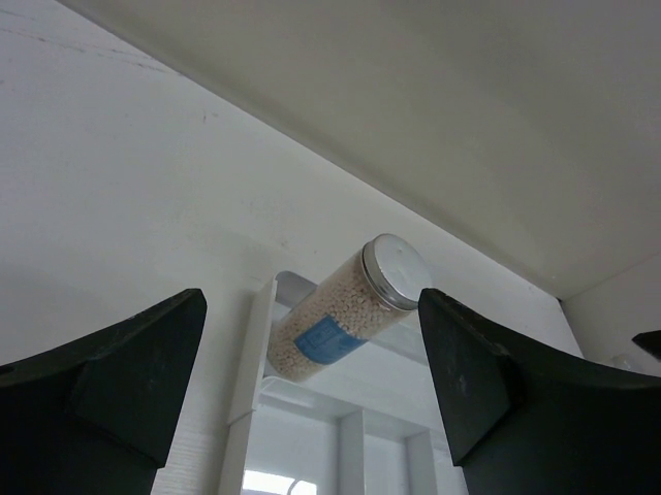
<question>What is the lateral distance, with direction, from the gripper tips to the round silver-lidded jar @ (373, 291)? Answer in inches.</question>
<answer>right 1.5 in</answer>
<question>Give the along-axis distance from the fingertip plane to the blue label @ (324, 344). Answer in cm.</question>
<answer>around 6.1 cm</answer>
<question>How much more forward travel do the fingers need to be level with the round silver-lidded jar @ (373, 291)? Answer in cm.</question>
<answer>around 6.9 cm</answer>
